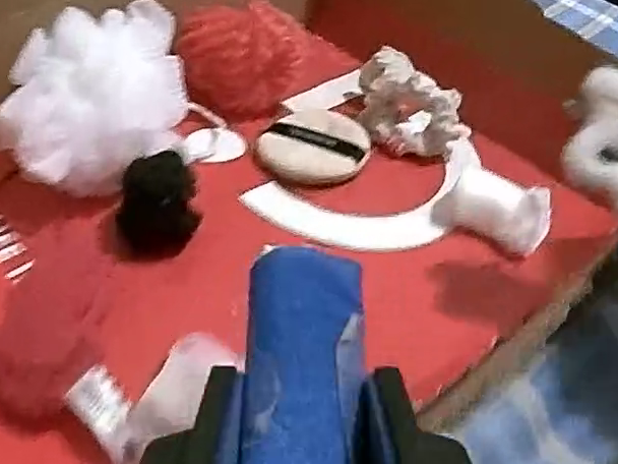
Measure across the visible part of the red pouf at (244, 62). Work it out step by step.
True size ≈ 6.2 cm
Edge pixels: (232, 7), (257, 117)
Size in the image = sqrt((257 - 232)^2 + (117 - 7)^2) = 113 px
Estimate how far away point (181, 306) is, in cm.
24.6
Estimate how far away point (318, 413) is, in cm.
11.2
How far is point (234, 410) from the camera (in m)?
0.108
